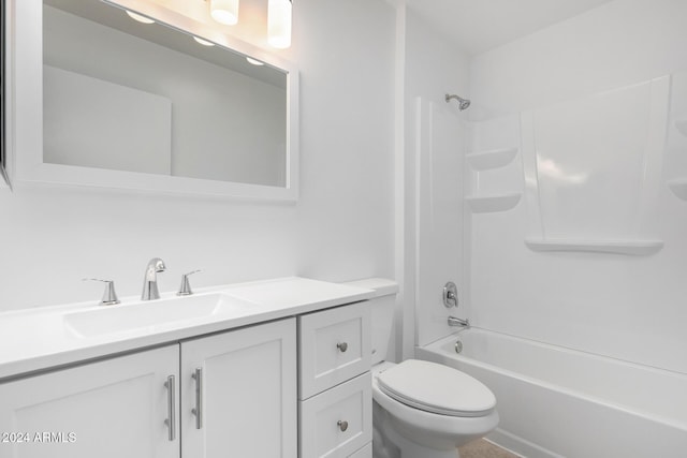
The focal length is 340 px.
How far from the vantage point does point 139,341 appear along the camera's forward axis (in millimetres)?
690

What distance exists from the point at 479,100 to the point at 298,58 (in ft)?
5.25

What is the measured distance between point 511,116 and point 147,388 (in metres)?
2.50

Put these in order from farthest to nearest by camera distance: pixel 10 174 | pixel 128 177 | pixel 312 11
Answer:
pixel 312 11 > pixel 128 177 > pixel 10 174

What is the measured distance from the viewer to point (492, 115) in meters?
2.49

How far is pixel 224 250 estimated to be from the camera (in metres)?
1.32

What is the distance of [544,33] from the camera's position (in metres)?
2.24

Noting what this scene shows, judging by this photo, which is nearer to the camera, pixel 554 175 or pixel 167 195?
pixel 167 195

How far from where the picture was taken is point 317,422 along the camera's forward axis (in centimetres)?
103

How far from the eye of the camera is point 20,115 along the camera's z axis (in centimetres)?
89

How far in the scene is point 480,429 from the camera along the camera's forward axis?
1.23 metres

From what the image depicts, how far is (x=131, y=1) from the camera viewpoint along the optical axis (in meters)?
1.08

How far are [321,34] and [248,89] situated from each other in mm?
530

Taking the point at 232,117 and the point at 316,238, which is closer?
the point at 232,117

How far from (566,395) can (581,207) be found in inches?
42.9

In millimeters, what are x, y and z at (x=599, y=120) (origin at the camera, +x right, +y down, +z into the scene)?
(1491, -632, 1995)

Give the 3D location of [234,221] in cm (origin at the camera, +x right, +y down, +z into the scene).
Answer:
(-43, -3, 135)

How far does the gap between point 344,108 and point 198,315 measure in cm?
120

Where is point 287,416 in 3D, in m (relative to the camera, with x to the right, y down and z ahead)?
(-0.16, 0.52, 0.95)

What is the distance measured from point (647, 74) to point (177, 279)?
8.44 ft

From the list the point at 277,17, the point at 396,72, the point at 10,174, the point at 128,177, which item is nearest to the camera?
the point at 10,174

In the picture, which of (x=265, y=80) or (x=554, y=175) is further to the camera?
(x=554, y=175)

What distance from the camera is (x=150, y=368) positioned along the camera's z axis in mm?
716
